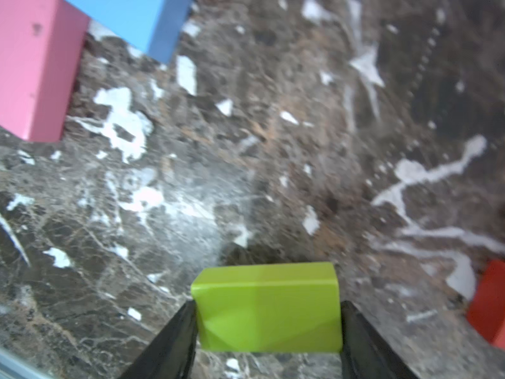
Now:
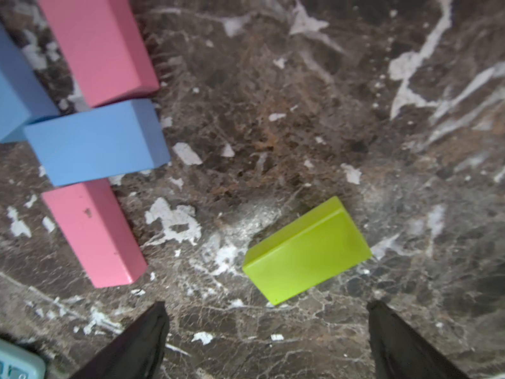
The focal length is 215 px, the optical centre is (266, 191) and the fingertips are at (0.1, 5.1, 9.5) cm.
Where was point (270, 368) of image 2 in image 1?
[103, 339]
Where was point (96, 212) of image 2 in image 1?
[46, 38]
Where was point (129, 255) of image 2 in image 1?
[46, 113]
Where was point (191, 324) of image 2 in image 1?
[57, 235]
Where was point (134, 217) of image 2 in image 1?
[85, 83]
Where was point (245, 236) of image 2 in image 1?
[179, 196]
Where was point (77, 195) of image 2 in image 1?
[40, 2]
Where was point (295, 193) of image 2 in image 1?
[253, 196]
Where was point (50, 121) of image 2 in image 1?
out of view
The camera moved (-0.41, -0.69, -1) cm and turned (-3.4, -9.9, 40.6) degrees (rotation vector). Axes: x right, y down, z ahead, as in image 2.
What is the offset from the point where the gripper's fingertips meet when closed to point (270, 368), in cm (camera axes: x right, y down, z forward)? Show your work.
Match in image 1: (103, 339)
Lens distortion: small
Without the rotation = (103, 339) rotated by (3.4, 9.9, -40.6) degrees = (270, 364)
Parallax in y = 364 − 368 = -4 px, too small to triangulate
Depth by eye ≈ 16.1 cm
Right of the camera ≈ 0.3 cm
Down from the camera ≈ 12.4 cm
From the fingertips = (right, down, depth) − fingertips = (0.3, 12.4, 16.1) − (0.1, 5.1, 9.5) = (0.2, 7.3, 6.6) cm
Would the fingertips close on that exact spot? no
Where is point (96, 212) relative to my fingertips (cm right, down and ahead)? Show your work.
Match in image 1: (46, 38)
Lens distortion: small, but non-square pixels can throw off triangulation
Depth by eye ≈ 11.3 cm
Right of the camera = (x − centre x) × depth ÷ focal length = (96 − 266) × 11.3 ÷ 215 = -8.9 cm
Down from the camera = (y − centre y) × depth ÷ focal length = (212 − 191) × 11.3 ÷ 215 = 1.1 cm
From the fingertips = (right, down, depth) − fingertips = (-8.9, 1.1, 11.3) − (0.1, 5.1, 9.5) = (-9.0, -4.0, 1.8) cm
Would the fingertips close on that exact spot? no
